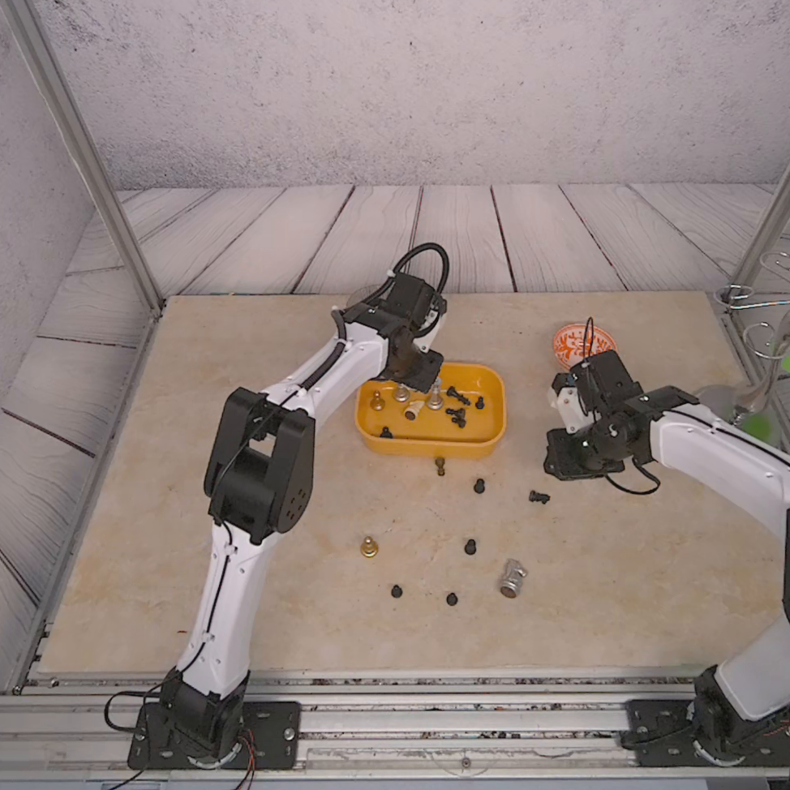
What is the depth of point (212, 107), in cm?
96.9
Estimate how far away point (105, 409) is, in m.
1.097
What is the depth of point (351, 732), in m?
0.759
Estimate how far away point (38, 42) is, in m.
0.864
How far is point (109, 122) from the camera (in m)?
0.981
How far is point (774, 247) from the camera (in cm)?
114.2
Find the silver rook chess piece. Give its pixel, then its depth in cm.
(513, 573), 86.9 cm
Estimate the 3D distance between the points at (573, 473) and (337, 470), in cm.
38.6
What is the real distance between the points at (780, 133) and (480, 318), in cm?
59.0
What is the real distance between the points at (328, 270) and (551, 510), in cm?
61.9
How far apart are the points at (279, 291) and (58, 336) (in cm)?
42.8
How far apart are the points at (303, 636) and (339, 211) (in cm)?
70.6
